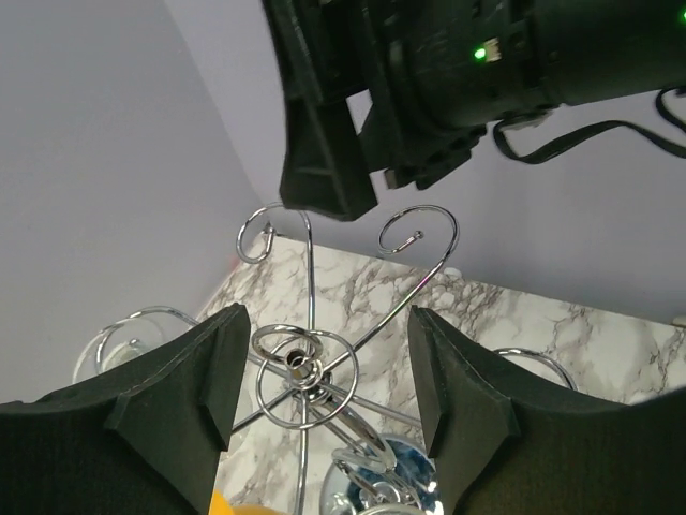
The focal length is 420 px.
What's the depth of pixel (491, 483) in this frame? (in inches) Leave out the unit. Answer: 2.8
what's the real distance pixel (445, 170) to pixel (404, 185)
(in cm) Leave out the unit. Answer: 2.8
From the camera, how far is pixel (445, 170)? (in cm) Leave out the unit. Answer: 20.3
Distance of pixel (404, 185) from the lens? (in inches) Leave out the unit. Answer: 7.4
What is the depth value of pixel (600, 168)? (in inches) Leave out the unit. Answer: 17.8
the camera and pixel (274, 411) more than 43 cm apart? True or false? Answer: True
